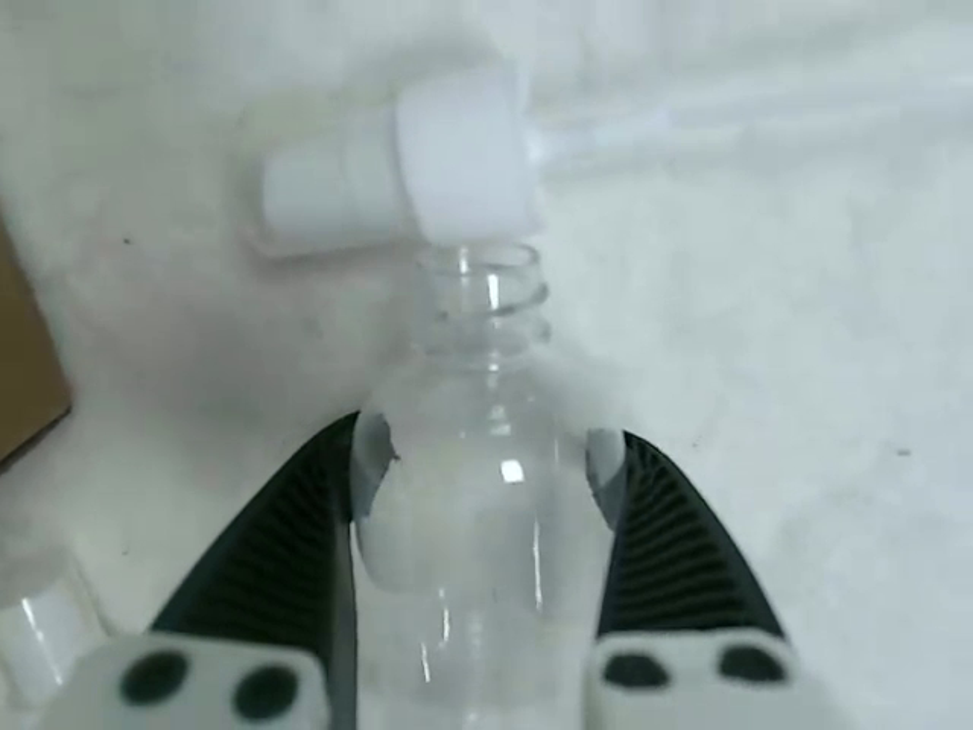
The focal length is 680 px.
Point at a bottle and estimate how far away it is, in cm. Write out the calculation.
Location: (488, 463)
Edge pixels: (351, 486), (624, 486)
Size in the image = 624 - 351 = 273 px
True size ≈ 4.8 cm
Depth = focal length × true size / size in the image = 680 × 4.8 / 273 = 12.0 cm
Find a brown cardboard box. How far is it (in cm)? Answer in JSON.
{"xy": [35, 396], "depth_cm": 12.3}
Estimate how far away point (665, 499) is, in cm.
11.1
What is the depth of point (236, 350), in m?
0.127
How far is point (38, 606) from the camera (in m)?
0.145
